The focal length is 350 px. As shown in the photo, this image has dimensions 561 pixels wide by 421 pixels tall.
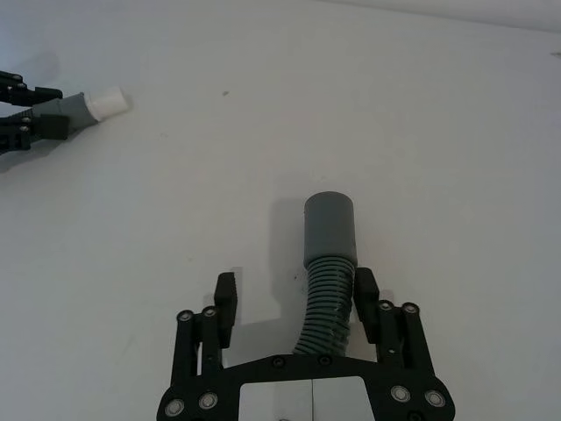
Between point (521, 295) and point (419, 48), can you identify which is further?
point (419, 48)

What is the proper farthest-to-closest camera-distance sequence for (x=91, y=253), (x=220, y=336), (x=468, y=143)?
1. (x=468, y=143)
2. (x=91, y=253)
3. (x=220, y=336)

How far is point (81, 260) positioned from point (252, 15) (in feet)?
0.95

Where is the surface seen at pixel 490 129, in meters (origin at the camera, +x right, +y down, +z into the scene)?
(0.149, -0.058, 0.245)

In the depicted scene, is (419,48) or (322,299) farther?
(419,48)

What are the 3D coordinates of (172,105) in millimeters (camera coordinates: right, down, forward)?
(-90, -86, 280)

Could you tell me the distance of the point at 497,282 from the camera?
182mm

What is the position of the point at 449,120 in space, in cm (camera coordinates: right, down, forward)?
(12.3, -6.6, 25.2)

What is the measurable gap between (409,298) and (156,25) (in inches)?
14.17

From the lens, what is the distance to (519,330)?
0.553 ft

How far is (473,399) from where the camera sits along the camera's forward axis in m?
0.15

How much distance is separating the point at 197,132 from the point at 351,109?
0.386 ft

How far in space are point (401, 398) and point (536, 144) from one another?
8.65 inches

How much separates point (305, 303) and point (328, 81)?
18.8cm

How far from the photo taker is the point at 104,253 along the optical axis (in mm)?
206

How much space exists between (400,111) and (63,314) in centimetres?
25.7

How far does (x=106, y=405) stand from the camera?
0.523 ft

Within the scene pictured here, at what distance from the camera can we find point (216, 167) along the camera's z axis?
237mm

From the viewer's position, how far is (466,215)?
206 millimetres

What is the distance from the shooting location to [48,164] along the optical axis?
25.2 cm

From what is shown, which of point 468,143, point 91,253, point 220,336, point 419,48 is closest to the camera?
point 220,336

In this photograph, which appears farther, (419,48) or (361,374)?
(419,48)

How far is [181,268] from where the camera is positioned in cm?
19.6
